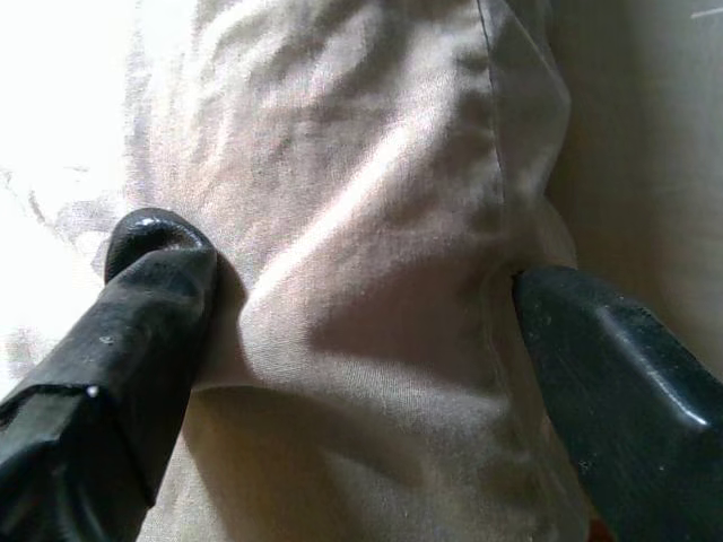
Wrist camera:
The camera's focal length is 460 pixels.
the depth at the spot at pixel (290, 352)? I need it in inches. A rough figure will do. 3 inches.
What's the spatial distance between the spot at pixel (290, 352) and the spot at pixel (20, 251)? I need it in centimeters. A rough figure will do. Best guess: 8 centimeters.
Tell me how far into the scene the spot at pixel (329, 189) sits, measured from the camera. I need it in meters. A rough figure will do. Close to 0.09 meters.
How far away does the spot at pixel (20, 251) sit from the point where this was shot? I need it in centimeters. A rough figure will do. That's 11 centimeters.
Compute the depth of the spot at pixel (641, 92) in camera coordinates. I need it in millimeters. Roughly 183 millimeters.
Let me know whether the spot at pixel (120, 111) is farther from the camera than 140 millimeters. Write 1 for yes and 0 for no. 0
